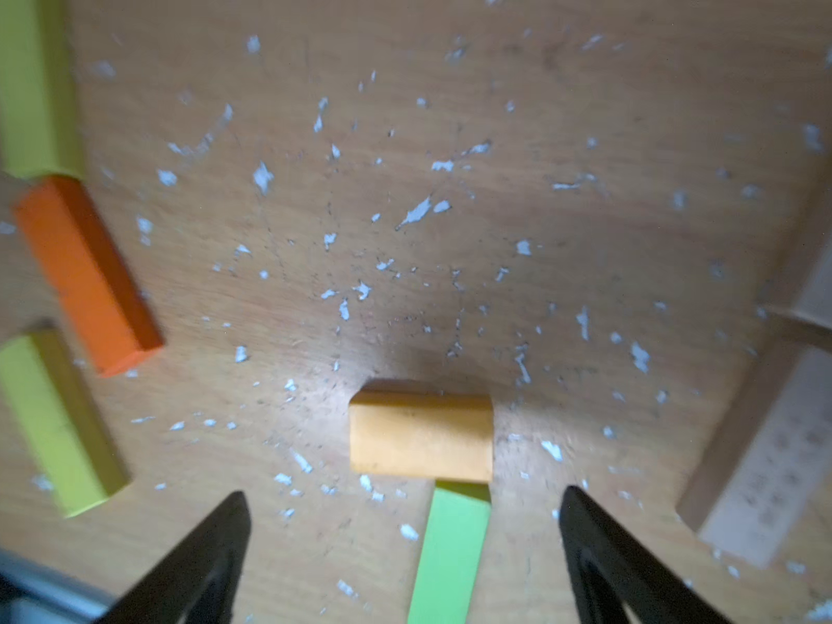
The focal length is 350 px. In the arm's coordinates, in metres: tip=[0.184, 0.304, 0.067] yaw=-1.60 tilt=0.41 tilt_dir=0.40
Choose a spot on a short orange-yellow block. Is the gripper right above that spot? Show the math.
Short orange-yellow block: at (420, 435)
Going straight down, the gripper lands at: (420, 432)
Offset right in the image ≈ 0.000 m
Offset up in the image ≈ -0.001 m
Image right, in the arm's axes = (cos(yaw), sin(yaw)) = (cos(-1.60), sin(-1.60)) = (-0.029, -1.000)
Image up, in the arm's axes = (-sin(yaw), cos(yaw)) = (1.000, -0.029)
Move = offset right * image right + offset up * image up = 0.000 * (-0.029, -1.000) + (-0.001) * (1.000, -0.029) = (-0.001, 0.000) m
New position = tip + move = (0.184, 0.304) + (-0.001, 0.000) = (0.183, 0.304) m
Distance to move = sqrt((-0.001)^2 + 0.000^2) = 0.001 m
Lined up (within 0.02 m)? 0.001 < 0.02, so yes
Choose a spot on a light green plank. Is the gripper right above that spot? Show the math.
Light green plank: at (451, 551)
Going straight down, the gripper lands at: (420, 432)
Offset right in the image ≈ 0.013 m
Offset up in the image ≈ -0.051 m
Image right, in the arm's axes = (cos(yaw), sin(yaw)) = (cos(-1.60), sin(-1.60)) = (-0.029, -1.000)
Image up, in the arm's axes = (-sin(yaw), cos(yaw)) = (1.000, -0.029)
Move = offset right * image right + offset up * image up = 0.013 * (-0.029, -1.000) + (-0.051) * (1.000, -0.029) = (-0.051, -0.012) m
New position = tip + move = (0.184, 0.304) + (-0.051, -0.012) = (0.133, 0.292) m
Distance to move = sqrt((-0.051)^2 + (-0.012)^2) = 0.052 m
Lined up (within 0.02 m)? 0.052 >= 0.02, so no
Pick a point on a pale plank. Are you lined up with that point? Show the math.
Pale plank: at (782, 459)
Going straight down, the gripper lands at: (420, 432)
Offset right in the image ≈ 0.127 m
Offset up in the image ≈ -0.001 m
Image right, in the arm's axes = (cos(yaw), sin(yaw)) = (cos(-1.60), sin(-1.60)) = (-0.029, -1.000)
Image up, in the arm's axes = (-sin(yaw), cos(yaw)) = (1.000, -0.029)
Move = offset right * image right + offset up * image up = 0.127 * (-0.029, -1.000) + (-0.001) * (1.000, -0.029) = (-0.005, -0.127) m
New position = tip + move = (0.184, 0.304) + (-0.005, -0.127) = (0.179, 0.177) m
Distance to move = sqrt((-0.005)^2 + (-0.127)^2) = 0.127 m
Lined up (within 0.02 m)? 0.127 >= 0.02, so no
